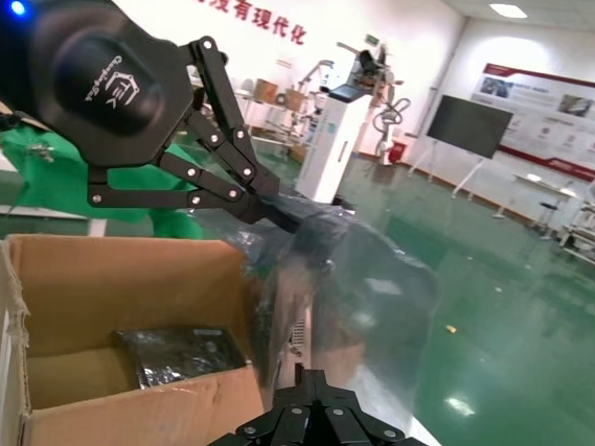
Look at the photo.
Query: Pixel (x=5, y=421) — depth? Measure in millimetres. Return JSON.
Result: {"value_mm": 320}
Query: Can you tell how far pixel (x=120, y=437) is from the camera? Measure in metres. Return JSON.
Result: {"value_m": 0.289}
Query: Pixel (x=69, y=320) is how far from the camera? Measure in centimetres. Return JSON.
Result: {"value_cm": 48.8}
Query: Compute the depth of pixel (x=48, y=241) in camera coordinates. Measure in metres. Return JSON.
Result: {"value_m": 0.435}
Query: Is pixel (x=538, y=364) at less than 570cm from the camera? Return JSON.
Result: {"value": true}
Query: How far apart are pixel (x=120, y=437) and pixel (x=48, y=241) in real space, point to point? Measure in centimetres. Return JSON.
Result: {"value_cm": 24.4}
